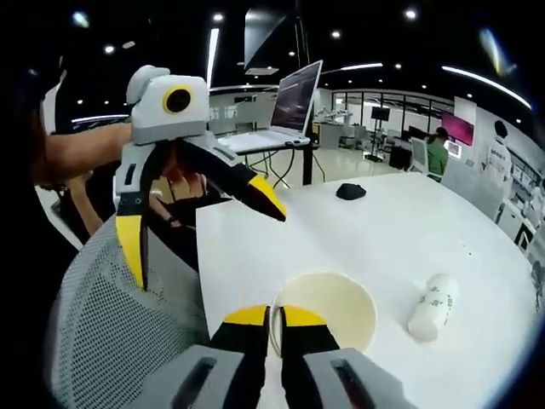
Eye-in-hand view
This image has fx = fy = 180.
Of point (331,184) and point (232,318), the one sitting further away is point (331,184).
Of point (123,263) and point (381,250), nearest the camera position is point (123,263).
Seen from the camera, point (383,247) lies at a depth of 31.6 centimetres.
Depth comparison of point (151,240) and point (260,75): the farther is point (260,75).
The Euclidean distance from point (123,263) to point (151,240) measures 6.5 centimetres.
